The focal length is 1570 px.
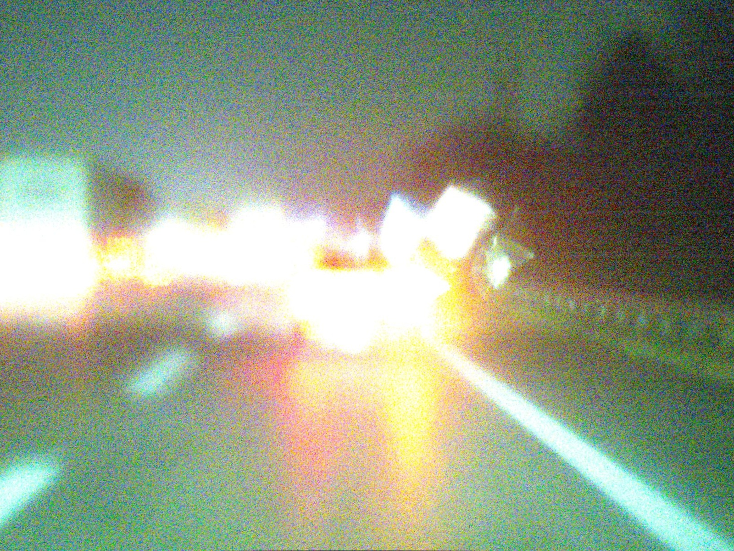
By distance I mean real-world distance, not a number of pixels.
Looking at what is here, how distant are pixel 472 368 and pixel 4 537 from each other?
12046 mm

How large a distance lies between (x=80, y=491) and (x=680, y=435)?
5550 mm

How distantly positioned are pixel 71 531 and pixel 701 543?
3372 millimetres

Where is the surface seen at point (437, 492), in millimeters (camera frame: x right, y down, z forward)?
(443, 1362, 9931)

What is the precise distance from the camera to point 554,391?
17.0 m

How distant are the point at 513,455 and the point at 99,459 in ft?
9.93

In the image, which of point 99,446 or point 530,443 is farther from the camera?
point 530,443

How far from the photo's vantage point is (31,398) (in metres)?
15.4

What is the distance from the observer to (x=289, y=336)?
19902 millimetres

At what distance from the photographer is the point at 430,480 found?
1049 centimetres

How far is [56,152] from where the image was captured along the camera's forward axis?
139 feet

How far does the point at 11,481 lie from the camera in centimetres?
1001

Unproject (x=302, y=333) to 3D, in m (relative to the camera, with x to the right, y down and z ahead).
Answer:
(-0.83, 0.74, 20.04)

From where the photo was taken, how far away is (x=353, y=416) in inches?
557

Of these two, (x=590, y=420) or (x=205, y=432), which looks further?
(x=590, y=420)

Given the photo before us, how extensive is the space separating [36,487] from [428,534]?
275cm

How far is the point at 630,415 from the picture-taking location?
14.4m

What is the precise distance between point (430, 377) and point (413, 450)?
8051mm

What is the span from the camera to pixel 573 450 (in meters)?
12.1

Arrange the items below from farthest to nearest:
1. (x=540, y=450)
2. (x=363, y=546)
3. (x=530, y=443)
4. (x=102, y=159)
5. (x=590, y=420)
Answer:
(x=102, y=159)
(x=590, y=420)
(x=530, y=443)
(x=540, y=450)
(x=363, y=546)

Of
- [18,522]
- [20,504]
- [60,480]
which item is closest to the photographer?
[18,522]

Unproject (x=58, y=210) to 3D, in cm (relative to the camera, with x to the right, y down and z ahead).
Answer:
(-836, -176, 4253)

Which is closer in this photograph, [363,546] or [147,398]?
[363,546]
